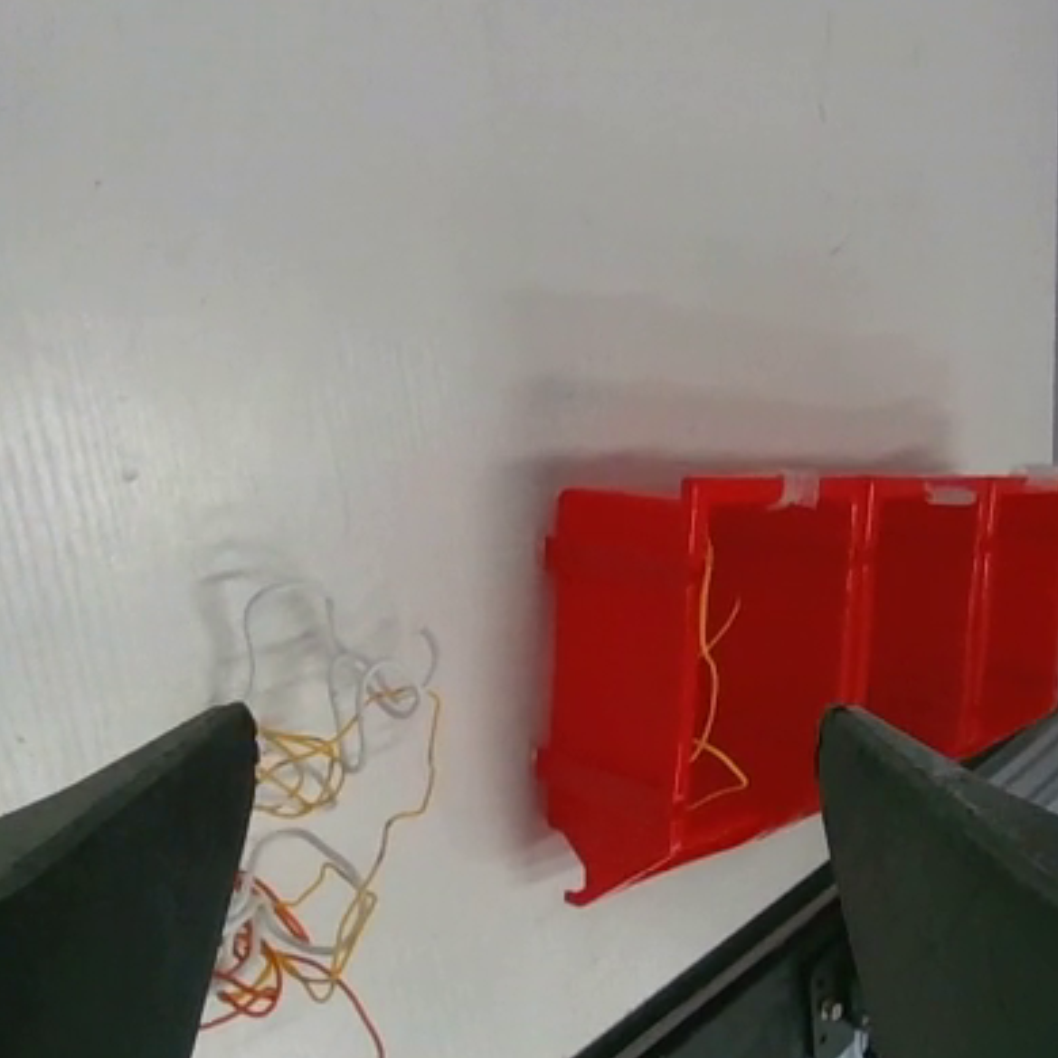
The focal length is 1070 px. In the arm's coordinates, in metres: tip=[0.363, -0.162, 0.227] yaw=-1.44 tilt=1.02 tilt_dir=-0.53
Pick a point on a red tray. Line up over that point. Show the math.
Red tray: pixel (809, 641)
Going straight down, the gripper lands at: (6, 586)
Error right in the image: about 0.314 m
Error up in the image: about -0.048 m
Image right, in the arm's axes = (cos(yaw), sin(yaw)) = (cos(-1.44), sin(-1.44)) = (0.130, -0.991)
Image up, in the arm's axes = (-sin(yaw), cos(yaw)) = (0.991, 0.130)
Move = error right * image right + error up * image up = 0.314 * (0.130, -0.991) + (-0.048) * (0.991, 0.130) = (-0.007, -0.317) m
Goal = tip + move = (0.363, -0.162) + (-0.007, -0.317) = (0.356, -0.479) m
Distance to move = sqrt((-0.007)^2 + (-0.317)^2) = 0.317 m
Lined up before moving (within 0.02 m)? 0.317 >= 0.02, so no
